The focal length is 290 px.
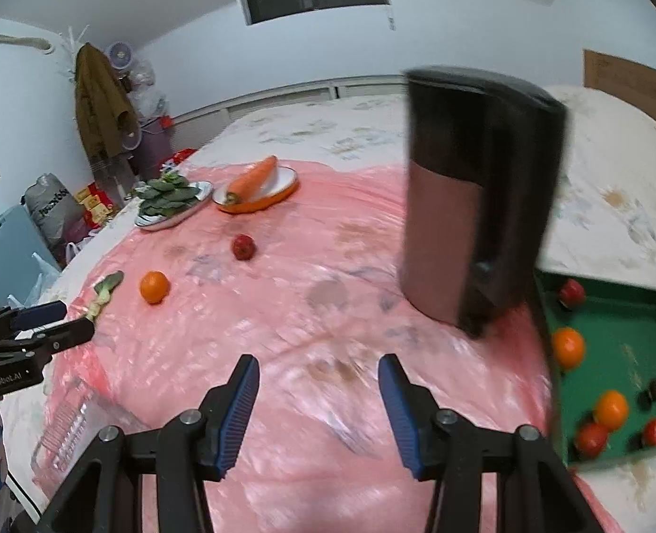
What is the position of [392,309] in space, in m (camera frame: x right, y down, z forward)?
(0.069, 0.045, 0.302)

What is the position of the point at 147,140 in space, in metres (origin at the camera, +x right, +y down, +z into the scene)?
(-1.335, -0.970, 1.726)

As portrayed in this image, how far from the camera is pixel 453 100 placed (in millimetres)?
164

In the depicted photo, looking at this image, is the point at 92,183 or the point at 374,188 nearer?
the point at 374,188

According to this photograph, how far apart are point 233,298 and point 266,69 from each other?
6.299 feet

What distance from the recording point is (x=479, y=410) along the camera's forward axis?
191 mm

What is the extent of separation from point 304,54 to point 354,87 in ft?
1.330

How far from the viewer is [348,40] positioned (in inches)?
56.82

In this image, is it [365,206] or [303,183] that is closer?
[365,206]

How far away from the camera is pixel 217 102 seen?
1795mm

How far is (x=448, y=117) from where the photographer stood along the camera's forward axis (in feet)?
0.574

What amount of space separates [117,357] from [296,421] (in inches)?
9.94

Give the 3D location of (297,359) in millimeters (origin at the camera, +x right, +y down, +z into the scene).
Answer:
(-28, 85, 255)

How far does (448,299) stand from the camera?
26.8 centimetres

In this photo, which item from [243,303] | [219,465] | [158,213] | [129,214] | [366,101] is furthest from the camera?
[366,101]

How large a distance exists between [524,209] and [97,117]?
2030mm

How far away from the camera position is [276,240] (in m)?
0.413

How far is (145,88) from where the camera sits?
1573 mm

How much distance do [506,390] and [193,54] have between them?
2394 mm

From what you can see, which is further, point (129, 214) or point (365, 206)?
point (129, 214)

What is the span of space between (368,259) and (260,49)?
1929 millimetres

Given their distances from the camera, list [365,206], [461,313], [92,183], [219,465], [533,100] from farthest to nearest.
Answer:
[92,183], [365,206], [461,313], [533,100], [219,465]

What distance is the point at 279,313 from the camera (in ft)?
1.002
